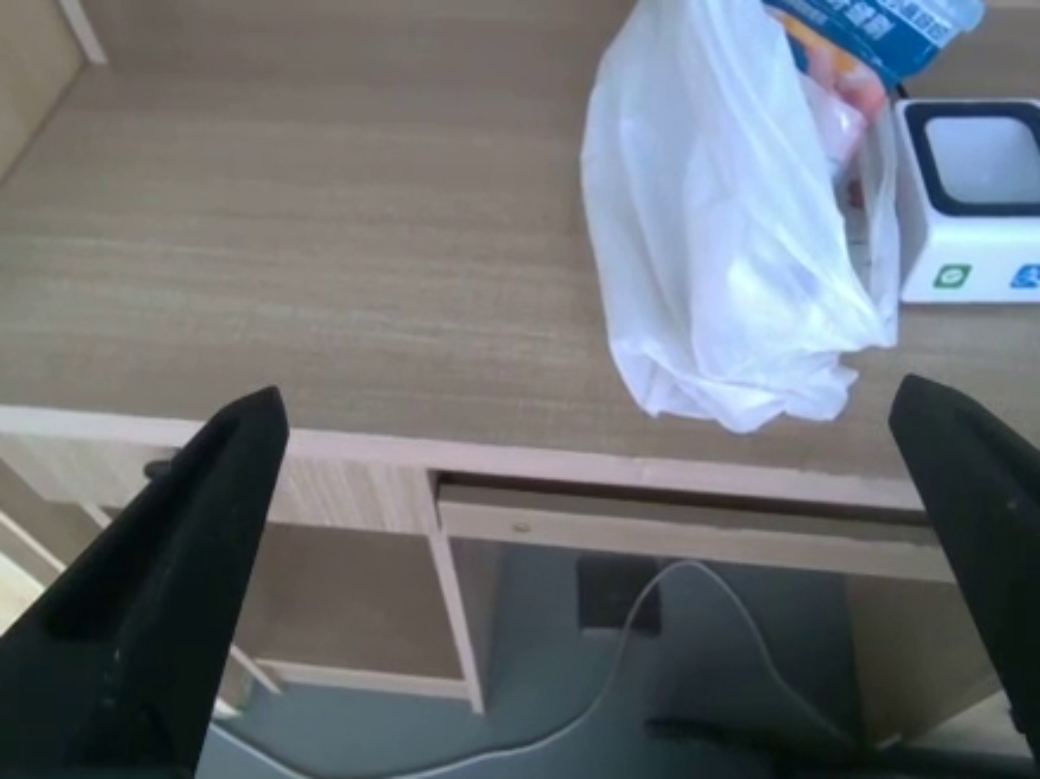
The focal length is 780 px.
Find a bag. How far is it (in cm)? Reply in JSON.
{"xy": [742, 300], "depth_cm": 33.3}
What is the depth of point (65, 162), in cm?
51.8
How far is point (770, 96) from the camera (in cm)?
32.9
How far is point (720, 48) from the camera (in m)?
0.341
